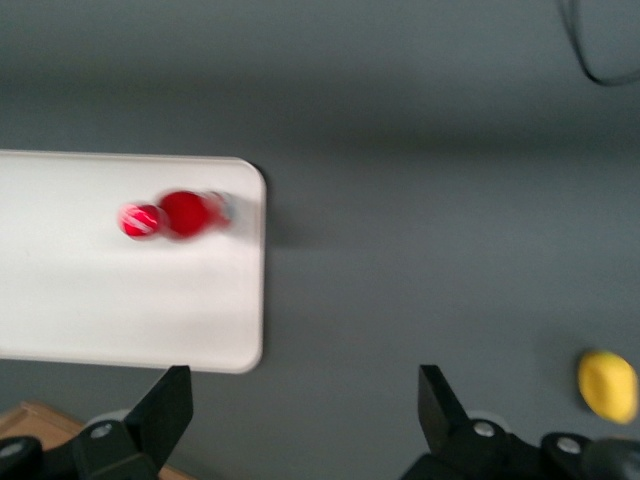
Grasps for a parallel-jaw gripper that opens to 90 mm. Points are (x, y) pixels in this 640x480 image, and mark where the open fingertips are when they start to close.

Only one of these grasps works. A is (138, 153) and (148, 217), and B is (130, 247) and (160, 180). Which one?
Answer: B

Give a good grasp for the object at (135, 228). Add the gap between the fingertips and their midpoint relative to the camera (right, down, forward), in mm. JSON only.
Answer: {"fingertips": [[138, 187], [183, 252]], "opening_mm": 71, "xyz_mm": [-149, -19, 350]}

